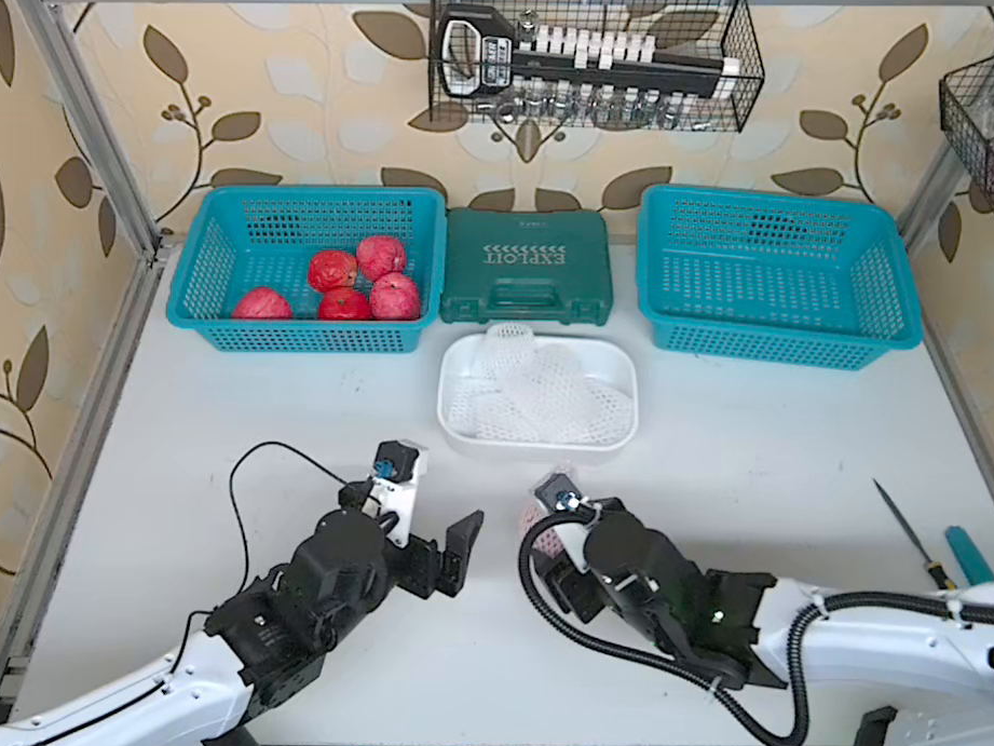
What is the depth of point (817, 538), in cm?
91.2
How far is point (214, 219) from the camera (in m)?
1.141
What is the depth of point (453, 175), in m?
1.174
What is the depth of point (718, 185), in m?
1.189
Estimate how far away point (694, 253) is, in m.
1.204
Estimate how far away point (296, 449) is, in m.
0.696
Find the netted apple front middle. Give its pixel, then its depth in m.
(330, 270), 1.117 m
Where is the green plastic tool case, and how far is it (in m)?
(500, 266), 1.134 m
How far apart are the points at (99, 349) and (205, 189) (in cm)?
28.1
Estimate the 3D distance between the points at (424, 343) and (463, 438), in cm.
19.7
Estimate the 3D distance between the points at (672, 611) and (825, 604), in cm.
12.3
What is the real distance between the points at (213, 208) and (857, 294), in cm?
93.1
